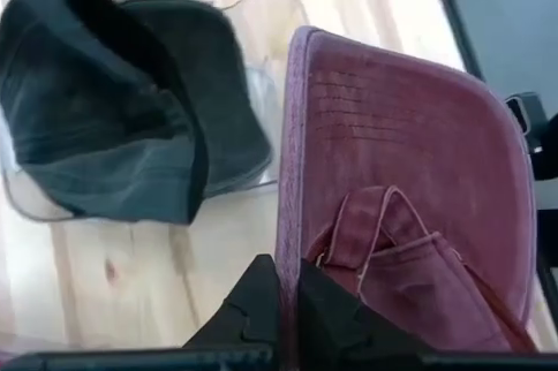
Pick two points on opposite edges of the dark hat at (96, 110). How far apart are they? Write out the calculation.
Real size: about 22.4 cm
Endpoints: (2, 110), (251, 110)
Size in the image = 251 - 2 = 249 px
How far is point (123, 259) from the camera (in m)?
0.380
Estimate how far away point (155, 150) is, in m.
0.300
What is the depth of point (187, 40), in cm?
32.6
